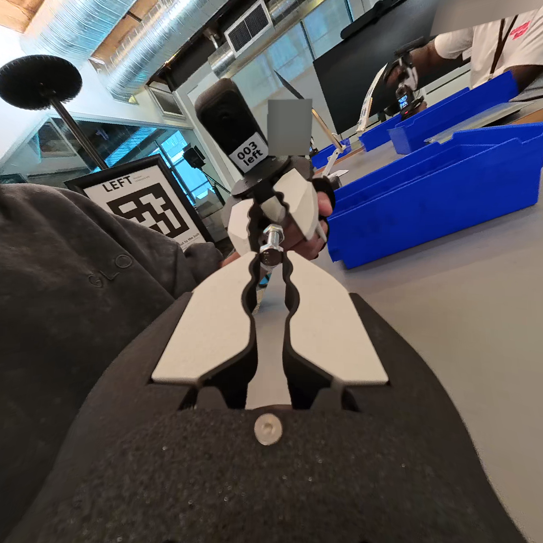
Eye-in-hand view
> Any idea how far the bolt at (271, 245) is from the spot at (257, 0)? Roughly is fine.
5.0 m.
> Taking depth into account, what's the distance between the spot at (410, 291) and the spot at (157, 56)? Roughly is fine.
4.0 m.
> The bolt at (271, 245) closer than the spot at (157, 56)? Return a boolean.
True
> Can you tell me whether the spot at (376, 241) or the spot at (257, 0) is closer to the camera?
The spot at (376, 241).
> What is the Euclidean distance between the spot at (376, 241) and the spot at (99, 103)? Roughly is fine.
3.9 m.
